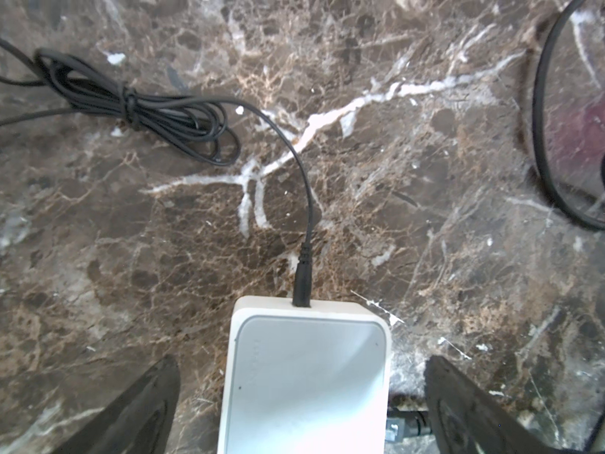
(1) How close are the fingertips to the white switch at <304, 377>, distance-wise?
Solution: 8 mm in a straight line.
